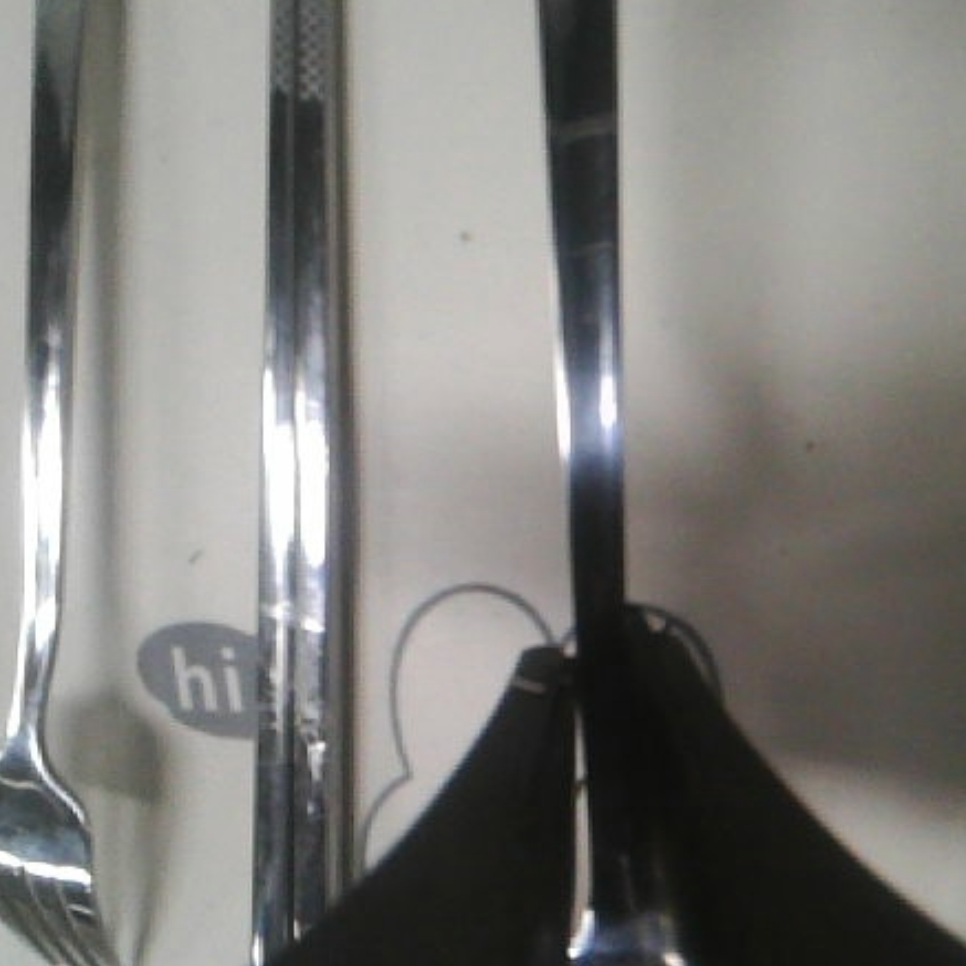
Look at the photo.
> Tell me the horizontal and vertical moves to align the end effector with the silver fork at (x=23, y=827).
85 millimeters left, 40 millimeters down
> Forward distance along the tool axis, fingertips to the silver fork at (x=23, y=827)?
About 31 millimeters
